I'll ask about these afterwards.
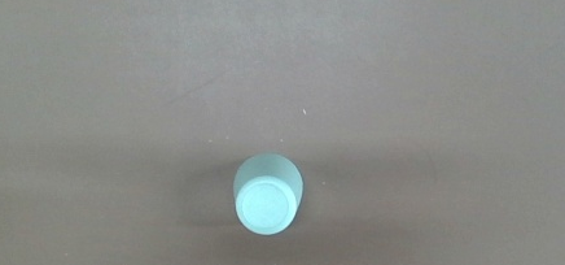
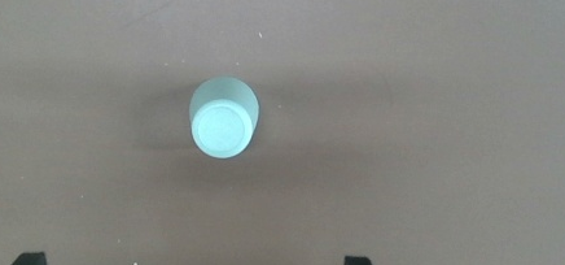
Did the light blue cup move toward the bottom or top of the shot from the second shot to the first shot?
bottom
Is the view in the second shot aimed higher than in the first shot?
no
